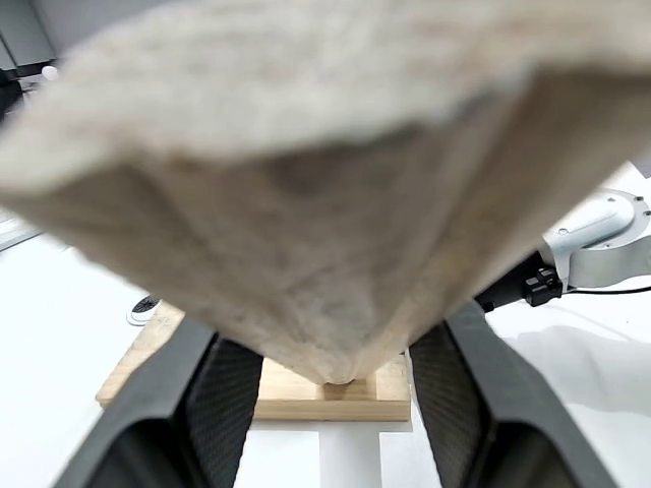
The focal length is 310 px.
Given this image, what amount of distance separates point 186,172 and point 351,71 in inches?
0.86

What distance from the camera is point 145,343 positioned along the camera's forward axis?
20.8 cm

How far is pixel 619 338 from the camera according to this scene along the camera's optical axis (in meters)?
0.243

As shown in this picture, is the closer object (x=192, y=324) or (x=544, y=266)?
(x=192, y=324)

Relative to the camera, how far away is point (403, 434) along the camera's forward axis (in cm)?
20.5

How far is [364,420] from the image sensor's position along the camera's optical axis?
21.2cm

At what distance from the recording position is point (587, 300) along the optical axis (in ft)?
0.902

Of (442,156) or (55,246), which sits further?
(55,246)

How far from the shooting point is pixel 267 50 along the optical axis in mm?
37

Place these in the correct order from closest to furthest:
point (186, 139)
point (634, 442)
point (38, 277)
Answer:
1. point (186, 139)
2. point (634, 442)
3. point (38, 277)

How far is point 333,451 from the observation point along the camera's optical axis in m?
0.202

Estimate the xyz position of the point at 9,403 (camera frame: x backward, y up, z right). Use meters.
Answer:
(-0.260, -0.119, -0.279)

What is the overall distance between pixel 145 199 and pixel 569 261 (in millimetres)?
237

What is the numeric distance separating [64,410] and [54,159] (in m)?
0.313

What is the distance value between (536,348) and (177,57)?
0.290 meters

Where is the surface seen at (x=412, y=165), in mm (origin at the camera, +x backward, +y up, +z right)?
(-37, 12, 10)

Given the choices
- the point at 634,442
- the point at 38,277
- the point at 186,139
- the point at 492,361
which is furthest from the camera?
the point at 38,277

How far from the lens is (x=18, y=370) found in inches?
11.32

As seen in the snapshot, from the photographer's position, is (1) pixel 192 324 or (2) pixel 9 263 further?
(2) pixel 9 263

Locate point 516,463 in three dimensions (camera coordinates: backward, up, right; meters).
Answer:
(-0.052, -0.033, 0.031)

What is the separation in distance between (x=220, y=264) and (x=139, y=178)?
0.054 ft

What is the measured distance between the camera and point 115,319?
327 mm

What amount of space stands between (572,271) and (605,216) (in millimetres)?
39
